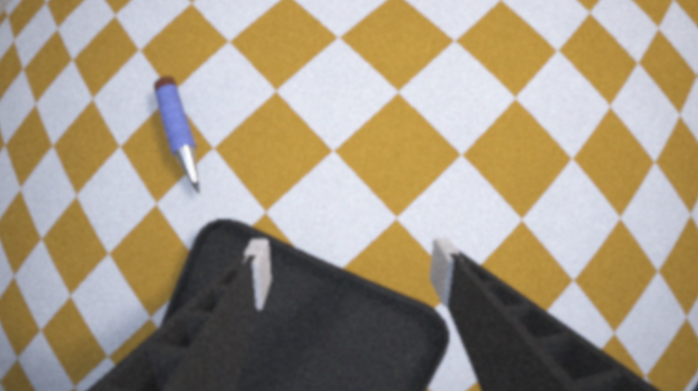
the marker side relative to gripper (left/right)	Left
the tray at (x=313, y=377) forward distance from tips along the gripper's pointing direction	28 mm
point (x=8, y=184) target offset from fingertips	Left by 313 mm; up by 3 mm; forward by 103 mm
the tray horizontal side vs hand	Left
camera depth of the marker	233 mm
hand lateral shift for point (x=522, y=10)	Right by 134 mm
